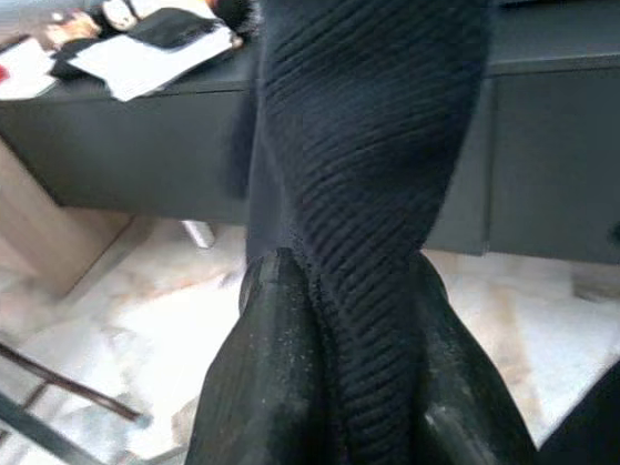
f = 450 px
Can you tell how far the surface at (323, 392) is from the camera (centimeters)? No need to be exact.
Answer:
About 5 centimeters.
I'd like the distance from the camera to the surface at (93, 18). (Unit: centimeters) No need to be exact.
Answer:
About 105 centimeters.
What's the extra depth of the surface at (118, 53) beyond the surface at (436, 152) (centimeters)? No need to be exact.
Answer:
About 72 centimeters.
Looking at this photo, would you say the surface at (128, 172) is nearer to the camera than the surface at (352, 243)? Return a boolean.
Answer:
False
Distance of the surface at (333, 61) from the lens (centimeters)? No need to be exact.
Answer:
About 6 centimeters.
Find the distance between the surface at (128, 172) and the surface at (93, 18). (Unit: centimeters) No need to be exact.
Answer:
About 41 centimeters.
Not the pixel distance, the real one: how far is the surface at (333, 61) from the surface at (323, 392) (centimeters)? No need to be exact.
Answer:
About 4 centimeters.
